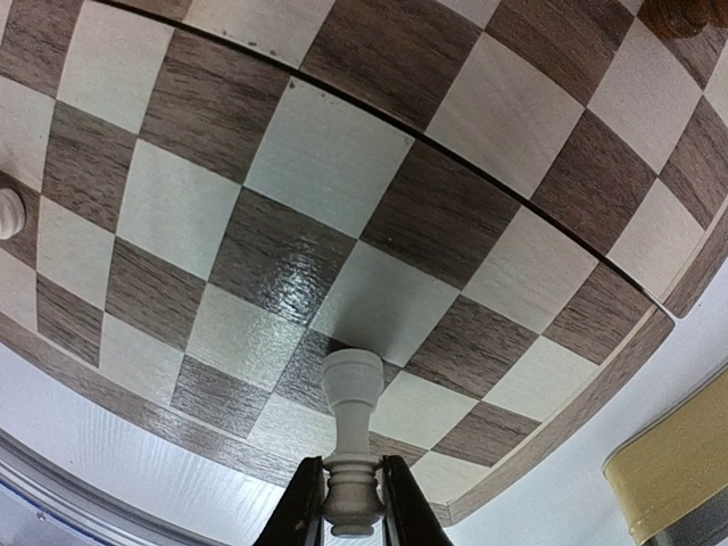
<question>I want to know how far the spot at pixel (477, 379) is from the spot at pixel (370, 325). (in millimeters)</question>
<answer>39 millimeters or so.</answer>
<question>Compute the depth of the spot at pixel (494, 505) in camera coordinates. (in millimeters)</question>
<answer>Close to 195 millimeters.</answer>
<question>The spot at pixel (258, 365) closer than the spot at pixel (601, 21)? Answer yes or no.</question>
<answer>no</answer>
